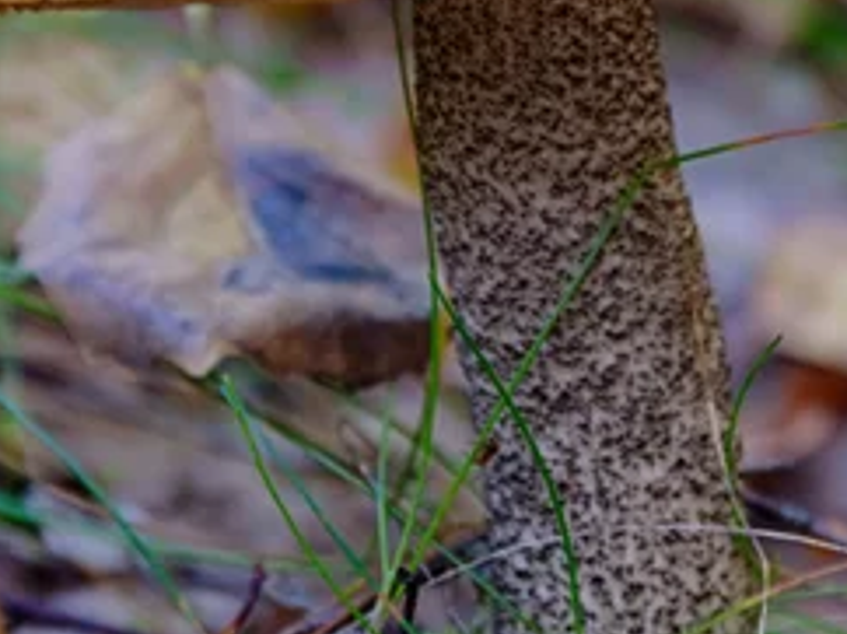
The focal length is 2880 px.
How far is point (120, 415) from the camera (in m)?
0.338
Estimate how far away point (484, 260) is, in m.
0.270
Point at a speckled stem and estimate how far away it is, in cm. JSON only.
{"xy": [603, 366], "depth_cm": 27.2}
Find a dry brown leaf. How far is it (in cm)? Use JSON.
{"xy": [229, 239], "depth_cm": 31.9}
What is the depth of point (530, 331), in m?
0.271
